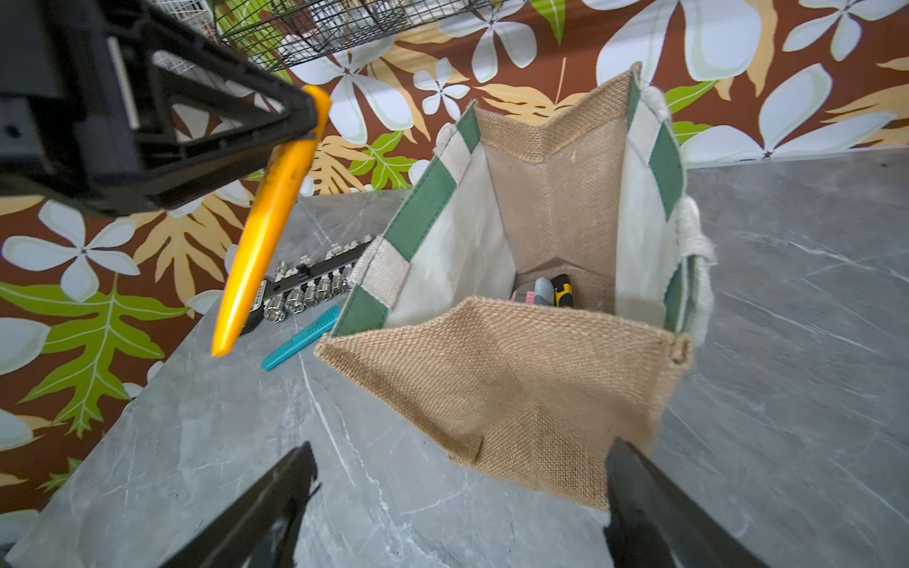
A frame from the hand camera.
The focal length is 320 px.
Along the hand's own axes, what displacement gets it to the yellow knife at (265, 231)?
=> Left: 0.095 m, up: 0.038 m and forward: 0.090 m
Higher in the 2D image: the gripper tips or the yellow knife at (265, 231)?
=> The yellow knife at (265, 231)
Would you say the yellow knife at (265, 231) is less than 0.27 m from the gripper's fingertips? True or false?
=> True
